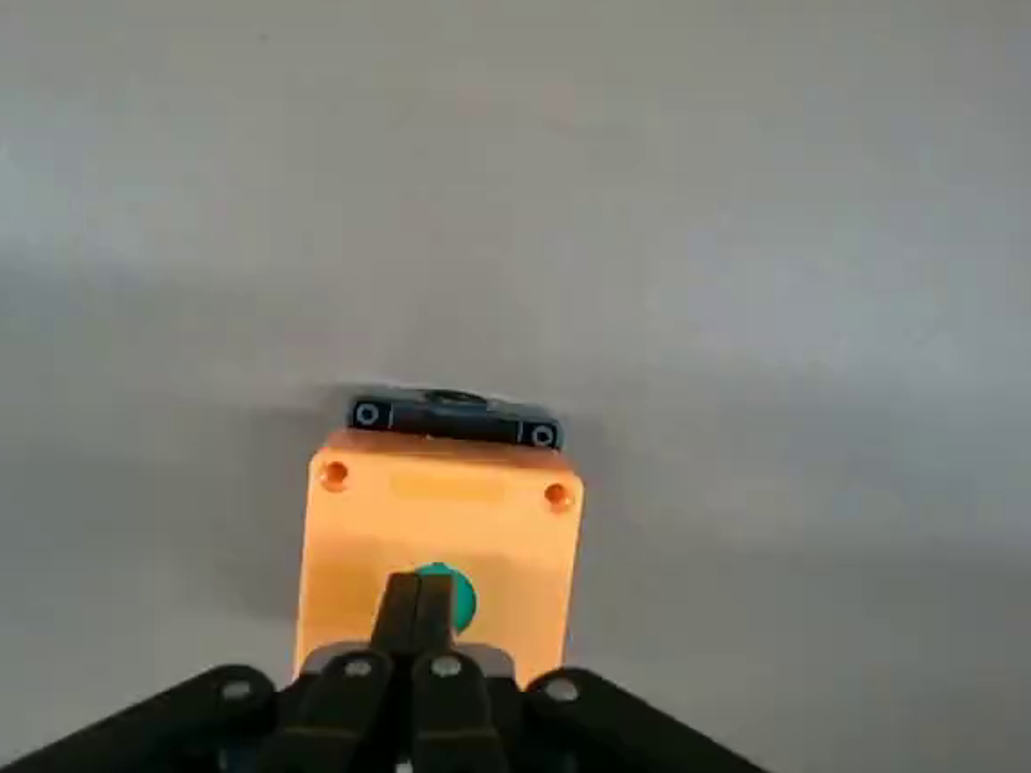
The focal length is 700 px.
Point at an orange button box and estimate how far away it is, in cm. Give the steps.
Pixel: (370, 527)
Edge pixels: (306, 521), (579, 540)
Size in the image = sqrt((579 - 306)^2 + (540 - 521)^2) = 274 px
Real size ≈ 6.8 cm
Depth = focal length * real size / size in the image = 700 * 6.8 / 274 = 17.4 cm
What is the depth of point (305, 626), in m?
0.174
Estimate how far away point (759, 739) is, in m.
0.272
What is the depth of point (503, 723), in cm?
8.7
